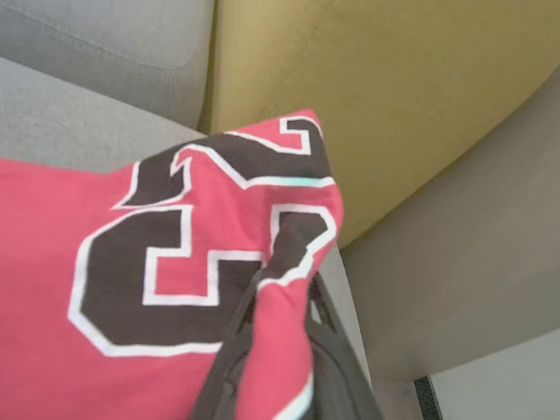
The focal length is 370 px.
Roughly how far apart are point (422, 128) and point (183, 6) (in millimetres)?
375

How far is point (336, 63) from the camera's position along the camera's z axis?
1.296 feet

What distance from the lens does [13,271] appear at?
14.7cm

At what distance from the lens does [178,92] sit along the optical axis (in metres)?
0.461

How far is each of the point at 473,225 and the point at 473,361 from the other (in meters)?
0.385

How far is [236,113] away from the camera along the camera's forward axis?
1.558 ft

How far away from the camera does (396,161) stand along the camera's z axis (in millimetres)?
494

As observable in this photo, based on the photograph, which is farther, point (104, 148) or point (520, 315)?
point (520, 315)

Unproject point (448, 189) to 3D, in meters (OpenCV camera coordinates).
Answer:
(0.246, -0.029, 0.534)

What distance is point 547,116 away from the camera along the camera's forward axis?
45.1 cm

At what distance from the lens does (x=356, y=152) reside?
1.564 feet

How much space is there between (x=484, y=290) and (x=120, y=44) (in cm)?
52.2

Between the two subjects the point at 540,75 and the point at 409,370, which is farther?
the point at 409,370

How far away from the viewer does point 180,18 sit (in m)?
0.520

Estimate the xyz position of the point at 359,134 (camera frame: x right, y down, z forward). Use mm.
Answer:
(96, -92, 455)

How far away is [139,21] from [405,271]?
1.626 feet

